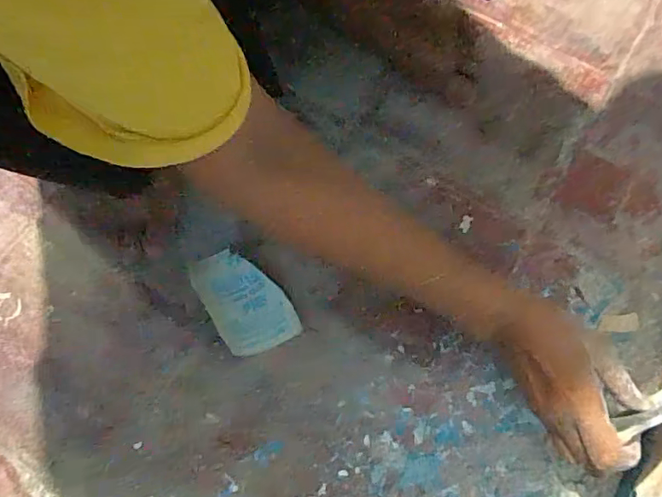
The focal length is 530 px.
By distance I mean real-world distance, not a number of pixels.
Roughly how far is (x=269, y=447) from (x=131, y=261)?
203mm

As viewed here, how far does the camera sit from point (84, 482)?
1.371ft

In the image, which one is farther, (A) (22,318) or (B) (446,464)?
(A) (22,318)

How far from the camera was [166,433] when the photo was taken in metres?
0.434

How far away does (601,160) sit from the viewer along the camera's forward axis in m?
0.516

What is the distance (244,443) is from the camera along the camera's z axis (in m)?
0.429

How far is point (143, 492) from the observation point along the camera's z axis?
417mm

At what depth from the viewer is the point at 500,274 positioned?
18.84 inches

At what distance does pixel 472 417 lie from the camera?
43.2cm

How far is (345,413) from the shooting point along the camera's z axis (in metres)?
0.435

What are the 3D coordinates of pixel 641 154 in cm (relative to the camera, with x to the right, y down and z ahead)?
(30.4, -9.2, 51.6)

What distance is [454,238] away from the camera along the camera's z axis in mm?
491

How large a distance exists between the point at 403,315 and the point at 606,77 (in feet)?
1.105

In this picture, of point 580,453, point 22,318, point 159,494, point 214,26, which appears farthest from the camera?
point 22,318

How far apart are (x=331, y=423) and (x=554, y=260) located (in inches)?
9.78

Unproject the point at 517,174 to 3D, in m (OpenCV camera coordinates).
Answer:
(0.182, -0.072, 0.513)

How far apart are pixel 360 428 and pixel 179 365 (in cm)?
16.2

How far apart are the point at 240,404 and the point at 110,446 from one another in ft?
0.361

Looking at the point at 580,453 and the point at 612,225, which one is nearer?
the point at 580,453

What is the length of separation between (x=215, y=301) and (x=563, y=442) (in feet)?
0.966

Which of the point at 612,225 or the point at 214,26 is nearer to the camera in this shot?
the point at 214,26

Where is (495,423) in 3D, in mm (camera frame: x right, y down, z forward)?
(134, 143, 430)

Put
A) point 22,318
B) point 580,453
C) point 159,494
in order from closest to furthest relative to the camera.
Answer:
1. point 580,453
2. point 159,494
3. point 22,318
